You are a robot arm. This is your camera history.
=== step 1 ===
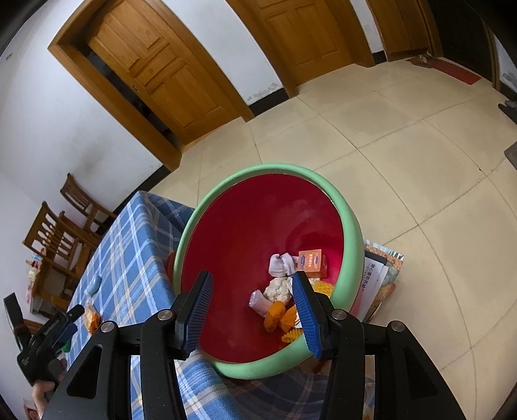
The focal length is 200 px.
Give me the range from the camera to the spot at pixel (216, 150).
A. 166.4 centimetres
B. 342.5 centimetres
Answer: A
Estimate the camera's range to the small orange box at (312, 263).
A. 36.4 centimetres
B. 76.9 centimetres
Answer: A
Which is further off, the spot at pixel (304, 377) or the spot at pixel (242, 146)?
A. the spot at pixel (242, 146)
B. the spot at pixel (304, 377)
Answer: A
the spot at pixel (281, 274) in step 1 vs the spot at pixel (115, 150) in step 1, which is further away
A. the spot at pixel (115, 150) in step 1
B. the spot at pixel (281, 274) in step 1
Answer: A
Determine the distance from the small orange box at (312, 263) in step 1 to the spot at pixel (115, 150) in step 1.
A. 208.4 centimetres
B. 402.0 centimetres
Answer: A
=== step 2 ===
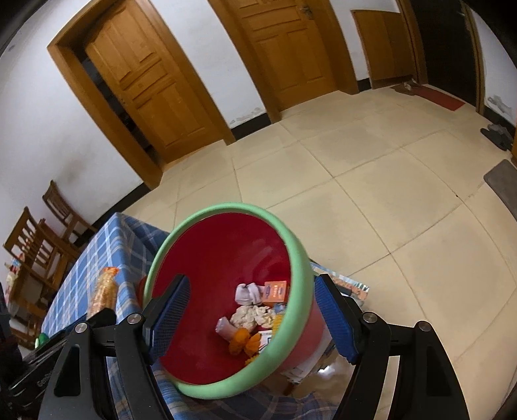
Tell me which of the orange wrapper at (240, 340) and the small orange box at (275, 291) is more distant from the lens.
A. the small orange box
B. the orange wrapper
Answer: A
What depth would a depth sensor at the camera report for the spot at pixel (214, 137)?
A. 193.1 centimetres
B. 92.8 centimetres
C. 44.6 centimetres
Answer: A
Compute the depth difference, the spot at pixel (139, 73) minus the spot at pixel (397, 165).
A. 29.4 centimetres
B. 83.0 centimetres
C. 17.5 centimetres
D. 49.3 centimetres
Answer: D
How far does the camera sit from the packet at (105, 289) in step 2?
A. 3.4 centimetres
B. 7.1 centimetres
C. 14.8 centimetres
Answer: C
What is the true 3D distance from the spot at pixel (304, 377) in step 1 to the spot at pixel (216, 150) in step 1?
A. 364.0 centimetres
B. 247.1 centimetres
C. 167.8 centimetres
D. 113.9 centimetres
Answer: C
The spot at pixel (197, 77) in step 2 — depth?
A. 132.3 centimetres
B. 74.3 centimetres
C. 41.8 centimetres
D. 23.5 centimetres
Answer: A
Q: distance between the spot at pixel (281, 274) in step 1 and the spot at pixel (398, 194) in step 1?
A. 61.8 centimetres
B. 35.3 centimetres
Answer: A
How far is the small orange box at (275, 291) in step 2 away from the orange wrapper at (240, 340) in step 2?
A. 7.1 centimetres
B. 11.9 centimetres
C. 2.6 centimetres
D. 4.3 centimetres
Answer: B
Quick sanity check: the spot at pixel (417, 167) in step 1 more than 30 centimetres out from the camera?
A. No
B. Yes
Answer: B
